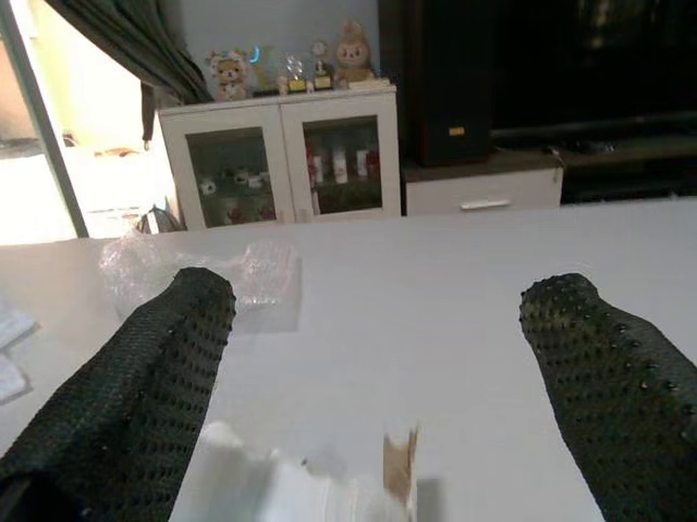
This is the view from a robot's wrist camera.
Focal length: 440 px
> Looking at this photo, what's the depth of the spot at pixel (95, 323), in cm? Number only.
39.4
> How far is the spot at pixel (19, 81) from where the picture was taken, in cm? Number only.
136.9
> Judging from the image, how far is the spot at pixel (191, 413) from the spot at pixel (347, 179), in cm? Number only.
121.5
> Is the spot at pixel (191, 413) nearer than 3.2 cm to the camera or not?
No.
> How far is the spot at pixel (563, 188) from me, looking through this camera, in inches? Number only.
52.2
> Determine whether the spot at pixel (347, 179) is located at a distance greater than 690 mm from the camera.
Yes.
